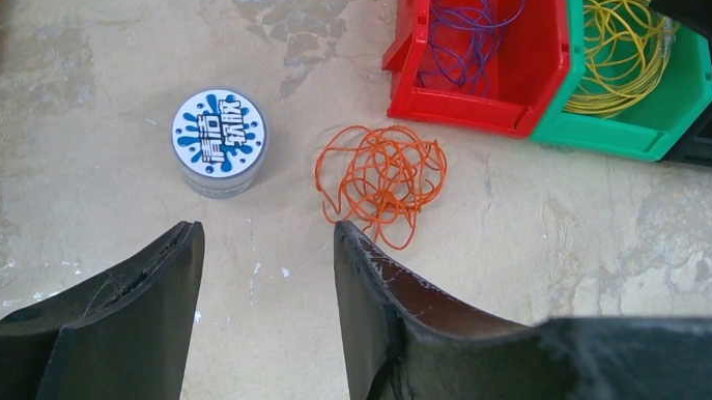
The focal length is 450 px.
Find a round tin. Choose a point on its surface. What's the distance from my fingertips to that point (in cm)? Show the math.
Where the fingertips would meet: pixel (267, 231), depth ≈ 14.8 cm
Round tin: pixel (218, 127), depth ≈ 28.6 cm
Ahead = object depth - fingertip depth = 28.6 - 14.8 = 13.8 cm
Right of the fingertips ≈ -3.9 cm
Down from the fingertips ≈ -4.3 cm
Total distance = sqrt(ahead^2 + right^2 + down^2) = sqrt(13.8^2 + (-3.9)^2 + (-4.3)^2) = 15.0 cm
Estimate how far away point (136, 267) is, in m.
0.098
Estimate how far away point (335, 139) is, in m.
0.353
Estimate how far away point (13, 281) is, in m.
0.310
